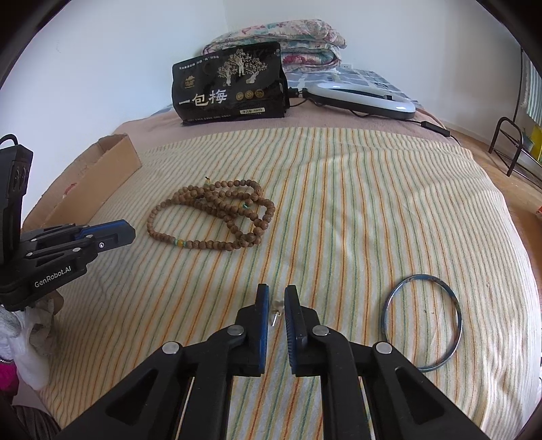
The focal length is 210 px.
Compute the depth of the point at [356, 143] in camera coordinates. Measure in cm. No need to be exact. 24 centimetres
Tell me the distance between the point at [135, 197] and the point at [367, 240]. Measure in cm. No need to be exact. 27 centimetres
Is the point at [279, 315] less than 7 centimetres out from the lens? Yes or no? No
